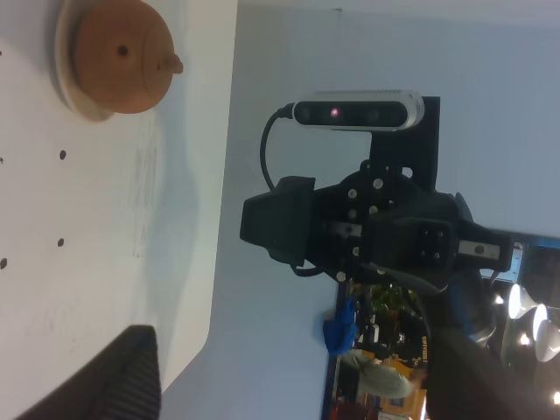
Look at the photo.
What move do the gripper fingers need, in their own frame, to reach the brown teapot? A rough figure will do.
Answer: 11 cm left, 3 cm up, 30 cm forward
